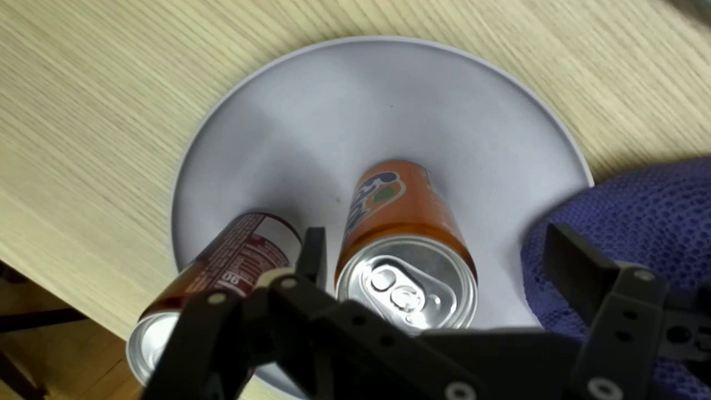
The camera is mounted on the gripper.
Prompt: Guess how far the spot at pixel (490, 364) is from the lens. Give it in millimeters. Reply in plain English.
Response: The estimated depth of the spot at pixel (490, 364) from the camera is 84 millimeters.

Prompt: The spot at pixel (474, 215) vs the spot at pixel (575, 288): is the first one nearer the camera?
Response: no

Prompt: Give me the range from the camera to the spot at pixel (244, 323). Give it in millimeters. Reply in plain English.
Response: The depth of the spot at pixel (244, 323) is 105 millimeters.

Prompt: What's the depth of the spot at pixel (538, 379) in this frame (millimeters)? Reply in plain English.
Response: The distance between the lens and the spot at pixel (538, 379) is 80 millimeters.

Prompt: From the camera's point of view, is the spot at pixel (84, 338) more than 3000 millimeters away?
Response: no

Prompt: the camera and the spot at pixel (330, 155) less than 100 millimeters apart?
Response: no

Prompt: What's the spatial distance between the spot at pixel (538, 379) and the spot at pixel (490, 364) (millimeters)? Reply in plain English.
Response: Measured in 3D, the distance from the spot at pixel (538, 379) to the spot at pixel (490, 364) is 9 millimeters.

Prompt: What is the direct line distance between the spot at pixel (474, 215) and the spot at pixel (84, 338) (millimeters)? Reply in plain English.
Response: The direct distance between the spot at pixel (474, 215) and the spot at pixel (84, 338) works out to 1478 millimeters.

